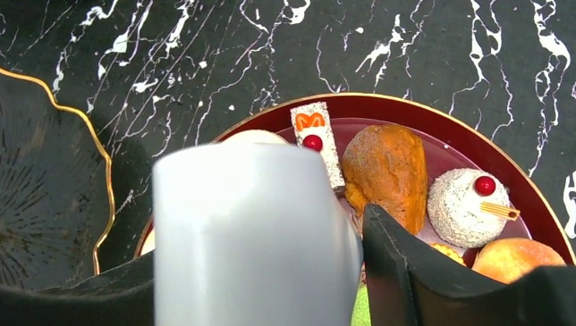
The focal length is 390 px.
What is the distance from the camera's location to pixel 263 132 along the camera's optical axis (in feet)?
0.92

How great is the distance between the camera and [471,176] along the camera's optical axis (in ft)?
0.82

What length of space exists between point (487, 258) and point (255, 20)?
0.867ft

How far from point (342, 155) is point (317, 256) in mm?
210

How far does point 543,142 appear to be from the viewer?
0.28m

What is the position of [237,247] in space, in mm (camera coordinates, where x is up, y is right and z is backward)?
(-17, -10, -77)

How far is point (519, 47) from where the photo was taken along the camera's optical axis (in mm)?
300

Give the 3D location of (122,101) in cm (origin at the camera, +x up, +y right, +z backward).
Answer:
(5.2, -13.9, -34.1)

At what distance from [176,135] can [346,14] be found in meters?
0.18

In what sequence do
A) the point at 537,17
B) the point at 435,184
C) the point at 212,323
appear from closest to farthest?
the point at 212,323 → the point at 435,184 → the point at 537,17

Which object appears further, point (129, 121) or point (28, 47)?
point (28, 47)

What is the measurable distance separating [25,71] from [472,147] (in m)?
0.38

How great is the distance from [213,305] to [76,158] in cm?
27.0

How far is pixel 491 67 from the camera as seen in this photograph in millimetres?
300

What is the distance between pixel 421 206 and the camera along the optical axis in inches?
10.52

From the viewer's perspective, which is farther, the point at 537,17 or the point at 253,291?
the point at 537,17

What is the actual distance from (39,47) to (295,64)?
23.4cm

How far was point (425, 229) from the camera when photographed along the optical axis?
0.886 feet

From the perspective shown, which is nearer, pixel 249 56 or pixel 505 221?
pixel 505 221

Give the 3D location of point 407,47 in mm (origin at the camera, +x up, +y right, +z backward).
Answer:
(96, 99, -315)

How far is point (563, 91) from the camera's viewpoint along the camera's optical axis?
0.29 meters

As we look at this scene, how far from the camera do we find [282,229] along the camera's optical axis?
80 mm

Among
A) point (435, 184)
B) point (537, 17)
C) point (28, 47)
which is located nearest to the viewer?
point (435, 184)
